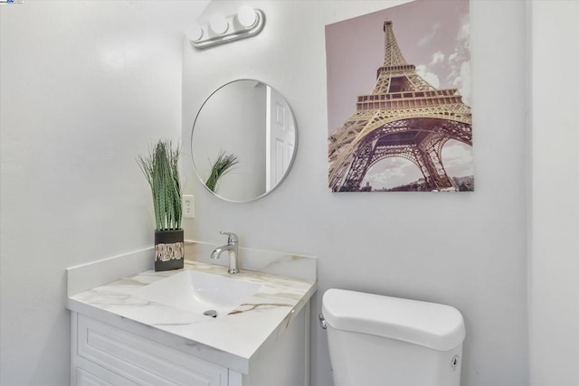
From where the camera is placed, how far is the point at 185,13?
1.29 metres

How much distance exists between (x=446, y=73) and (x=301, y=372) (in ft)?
3.96

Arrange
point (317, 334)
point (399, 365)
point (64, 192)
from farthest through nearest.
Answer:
point (317, 334) → point (64, 192) → point (399, 365)

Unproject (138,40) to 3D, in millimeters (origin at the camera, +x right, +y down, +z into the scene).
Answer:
(-683, -694, 1146)

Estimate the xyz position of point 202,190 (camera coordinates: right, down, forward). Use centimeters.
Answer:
(-45, -1, 130)

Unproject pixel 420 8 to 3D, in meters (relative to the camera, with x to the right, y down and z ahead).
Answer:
(0.46, -0.65, 0.89)

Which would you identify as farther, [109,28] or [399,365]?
[109,28]

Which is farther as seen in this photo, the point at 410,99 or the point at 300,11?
the point at 300,11

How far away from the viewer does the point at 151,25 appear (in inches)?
47.2

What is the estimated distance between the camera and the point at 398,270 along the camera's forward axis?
93 cm

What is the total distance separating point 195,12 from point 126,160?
33.3 inches

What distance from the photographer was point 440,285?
88cm

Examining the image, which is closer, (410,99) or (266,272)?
(410,99)

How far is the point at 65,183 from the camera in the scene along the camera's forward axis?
0.89 m

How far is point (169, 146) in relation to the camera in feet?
4.14

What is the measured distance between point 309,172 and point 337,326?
0.58 m

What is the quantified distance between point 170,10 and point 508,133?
1.54 metres

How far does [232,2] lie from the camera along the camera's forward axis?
1.22 m

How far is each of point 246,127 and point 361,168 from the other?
1.84 ft

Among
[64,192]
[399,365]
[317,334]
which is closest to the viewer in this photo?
[399,365]

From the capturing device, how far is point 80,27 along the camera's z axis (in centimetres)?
93

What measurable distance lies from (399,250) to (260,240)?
585mm

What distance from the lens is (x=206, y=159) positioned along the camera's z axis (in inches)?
50.0
